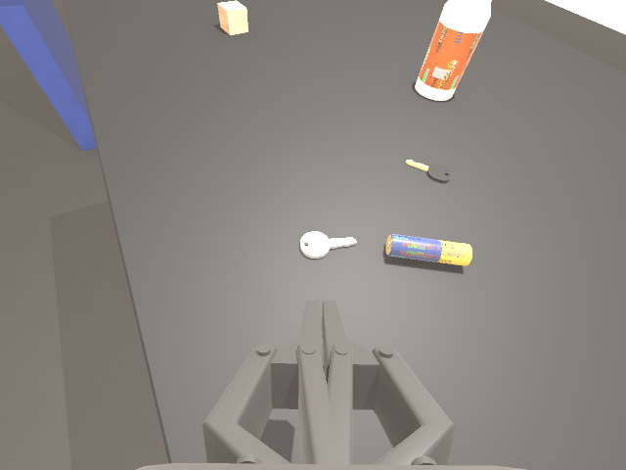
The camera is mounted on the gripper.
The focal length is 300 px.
> closer one? the bottle located at (452, 47) / the battery located at (428, 250)
Answer in JSON.
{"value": "battery"}
> What depth does the camera see pixel (33, 153) at (cm)? Answer in JSON.
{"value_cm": 139.8}
> Tell me the distance between the block located at (233, 18) and the battery located at (428, 250). I need it in cm. Answer in JSON.
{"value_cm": 45.4}
> Depth of the block located at (233, 18) from the viewer (cm)? Answer in JSON.
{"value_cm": 45.4}
> nearer the camera? pixel (520, 338) or pixel (7, 226)
Answer in JSON.
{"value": "pixel (520, 338)"}
